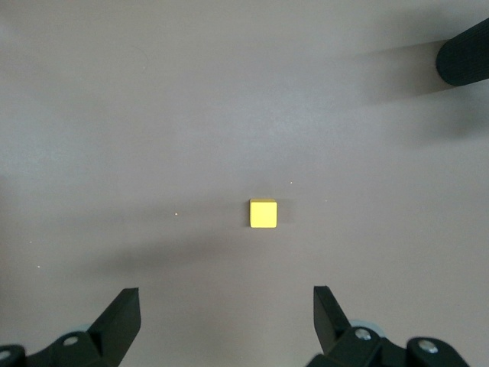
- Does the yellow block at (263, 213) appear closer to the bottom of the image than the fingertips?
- No.
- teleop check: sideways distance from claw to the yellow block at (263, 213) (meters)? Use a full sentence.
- To line the gripper up with the yellow block at (263, 213), it needs to move 0.05 m right.
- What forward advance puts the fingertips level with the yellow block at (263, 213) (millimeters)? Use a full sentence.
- The gripper's remaining advance to be level with the yellow block at (263, 213) is 408 mm.
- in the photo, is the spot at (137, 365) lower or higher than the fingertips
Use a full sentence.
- In the photo, the spot at (137, 365) appears lower than the fingertips.
